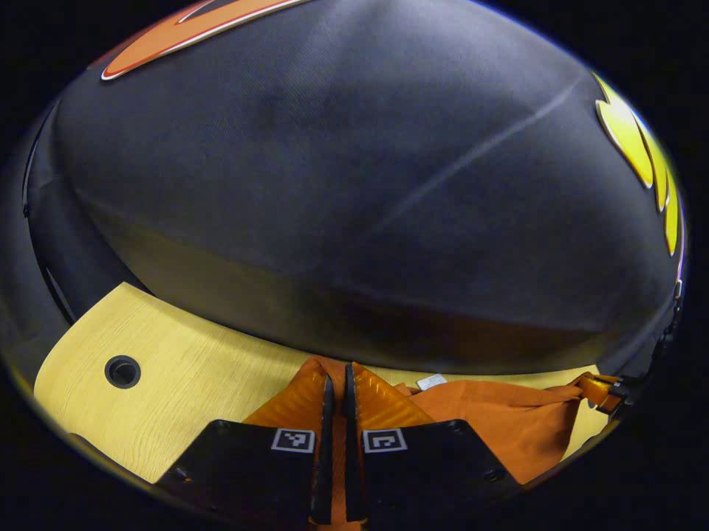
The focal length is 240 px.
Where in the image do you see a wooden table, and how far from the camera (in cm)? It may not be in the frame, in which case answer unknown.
x=186, y=375, 18 centimetres
